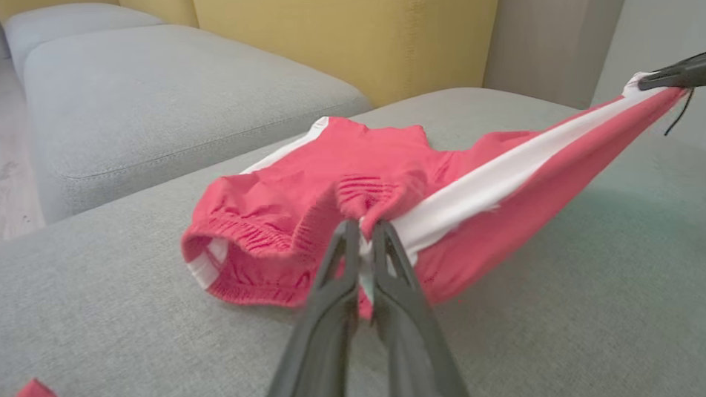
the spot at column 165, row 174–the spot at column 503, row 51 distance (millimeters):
802
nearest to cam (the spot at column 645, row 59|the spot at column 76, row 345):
spot at column 76, row 345
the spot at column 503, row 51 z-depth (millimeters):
881
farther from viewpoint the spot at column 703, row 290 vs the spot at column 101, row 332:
spot at column 703, row 290
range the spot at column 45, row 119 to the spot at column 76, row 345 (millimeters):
596
